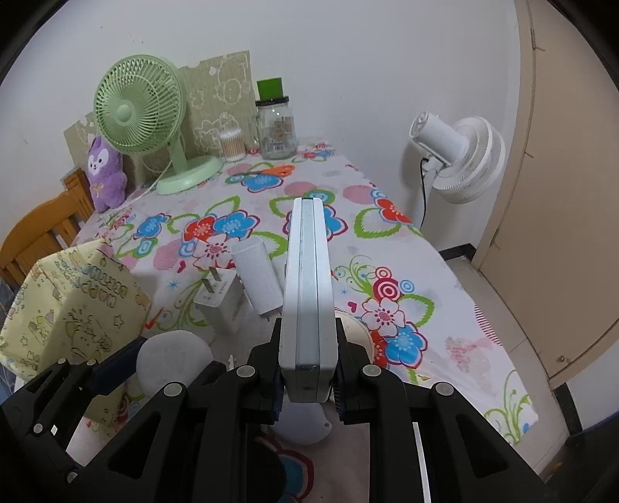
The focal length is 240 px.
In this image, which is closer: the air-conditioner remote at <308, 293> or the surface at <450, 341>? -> The air-conditioner remote at <308, 293>
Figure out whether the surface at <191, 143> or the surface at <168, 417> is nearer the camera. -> The surface at <168, 417>
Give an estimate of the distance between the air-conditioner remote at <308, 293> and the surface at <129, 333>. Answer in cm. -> 20.5 cm
